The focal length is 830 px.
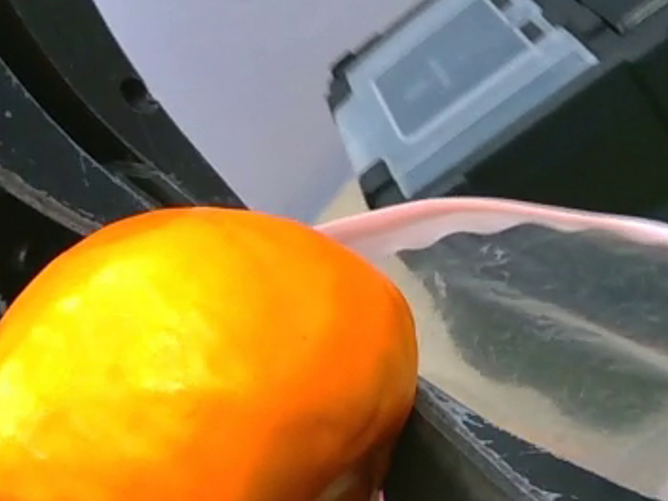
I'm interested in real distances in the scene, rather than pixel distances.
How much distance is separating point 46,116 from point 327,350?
0.301 feet

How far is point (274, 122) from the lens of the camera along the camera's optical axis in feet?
2.60

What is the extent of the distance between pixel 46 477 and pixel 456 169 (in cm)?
31.6

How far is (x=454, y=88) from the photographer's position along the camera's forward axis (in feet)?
1.39

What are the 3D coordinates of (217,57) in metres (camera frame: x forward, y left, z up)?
(0.742, 0.108, 0.177)

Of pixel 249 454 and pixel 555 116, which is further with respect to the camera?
pixel 555 116

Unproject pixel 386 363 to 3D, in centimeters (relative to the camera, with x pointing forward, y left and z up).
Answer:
(11.1, -0.6, -1.4)

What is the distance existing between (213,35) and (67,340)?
2.209 ft

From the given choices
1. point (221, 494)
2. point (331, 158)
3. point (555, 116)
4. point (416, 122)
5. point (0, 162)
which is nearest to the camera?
point (221, 494)

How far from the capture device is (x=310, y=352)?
0.333ft

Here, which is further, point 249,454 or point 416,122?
point 416,122

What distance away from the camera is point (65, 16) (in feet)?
0.56

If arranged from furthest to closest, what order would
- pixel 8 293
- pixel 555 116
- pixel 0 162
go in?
pixel 555 116 → pixel 8 293 → pixel 0 162

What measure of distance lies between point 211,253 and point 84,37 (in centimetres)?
9.1

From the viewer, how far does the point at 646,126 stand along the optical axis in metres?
0.38

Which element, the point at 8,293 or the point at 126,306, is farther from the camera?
the point at 8,293

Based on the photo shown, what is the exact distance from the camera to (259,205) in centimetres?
81.3

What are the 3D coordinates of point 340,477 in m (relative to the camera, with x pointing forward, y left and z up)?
(0.108, 0.000, -0.028)

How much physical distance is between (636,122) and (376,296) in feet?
0.98

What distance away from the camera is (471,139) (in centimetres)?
39.3

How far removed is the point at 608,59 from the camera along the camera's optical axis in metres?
0.37

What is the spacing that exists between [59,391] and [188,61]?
0.67 meters

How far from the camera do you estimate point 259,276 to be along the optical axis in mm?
105
